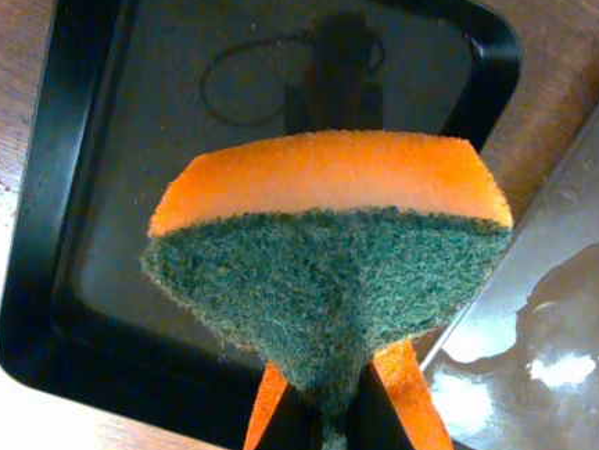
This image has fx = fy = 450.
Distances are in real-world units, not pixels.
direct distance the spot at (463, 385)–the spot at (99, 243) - 24.8 cm
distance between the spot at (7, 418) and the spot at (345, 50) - 33.8 cm
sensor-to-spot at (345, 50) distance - 22.2 cm
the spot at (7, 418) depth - 33.4 cm
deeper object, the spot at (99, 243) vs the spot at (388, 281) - the spot at (99, 243)
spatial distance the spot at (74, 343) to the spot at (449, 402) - 25.0 cm
